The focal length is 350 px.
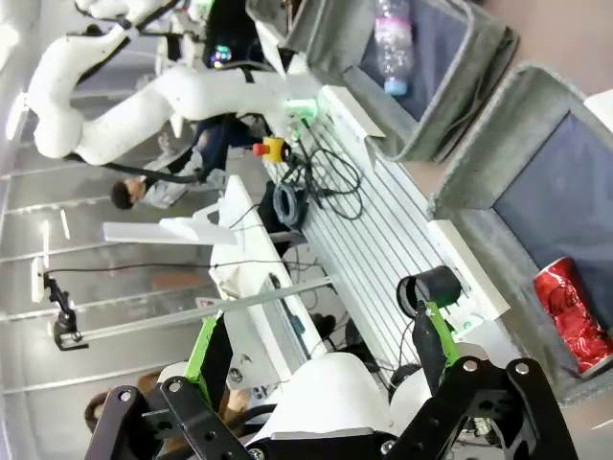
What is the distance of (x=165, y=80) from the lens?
73.2 cm

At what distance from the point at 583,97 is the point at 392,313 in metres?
0.619

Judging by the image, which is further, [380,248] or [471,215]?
[380,248]

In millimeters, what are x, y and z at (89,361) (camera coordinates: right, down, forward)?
(-1523, 858, 1948)

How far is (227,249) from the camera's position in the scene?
123.0 centimetres

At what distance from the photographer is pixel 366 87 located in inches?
20.33

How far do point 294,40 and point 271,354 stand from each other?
882mm

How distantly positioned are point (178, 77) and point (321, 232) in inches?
21.99

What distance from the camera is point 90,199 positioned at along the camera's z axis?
2760 mm

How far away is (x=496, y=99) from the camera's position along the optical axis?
0.283m

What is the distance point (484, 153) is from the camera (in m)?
0.348

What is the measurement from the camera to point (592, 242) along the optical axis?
29.1cm

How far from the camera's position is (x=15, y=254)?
2105 mm

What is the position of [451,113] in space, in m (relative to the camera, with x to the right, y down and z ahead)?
(0.168, -0.147, 0.375)

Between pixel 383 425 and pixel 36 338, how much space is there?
254.6cm

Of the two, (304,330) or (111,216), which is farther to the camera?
(111,216)

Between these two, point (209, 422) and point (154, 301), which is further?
point (154, 301)
